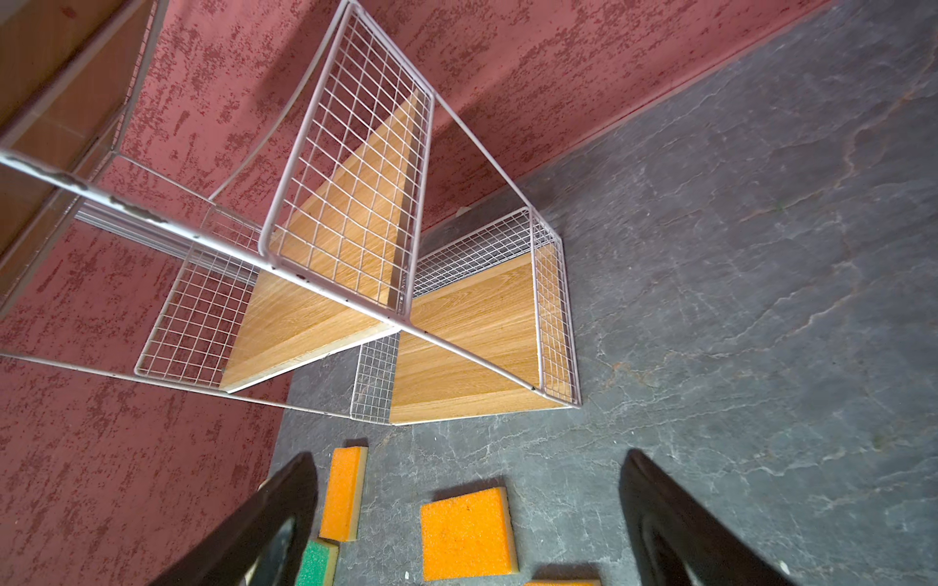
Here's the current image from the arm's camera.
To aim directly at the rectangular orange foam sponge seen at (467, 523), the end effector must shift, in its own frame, down.
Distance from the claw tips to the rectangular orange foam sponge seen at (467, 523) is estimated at 32.4 cm.
